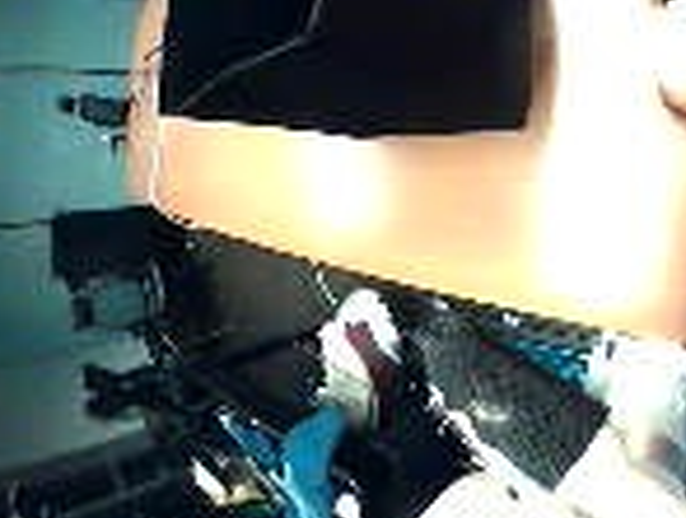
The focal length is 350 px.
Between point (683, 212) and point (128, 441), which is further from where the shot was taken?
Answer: Point (128, 441) is deeper.
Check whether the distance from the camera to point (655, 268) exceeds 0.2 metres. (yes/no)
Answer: Yes.
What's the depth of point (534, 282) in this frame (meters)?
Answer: Estimated at 0.34 metres.
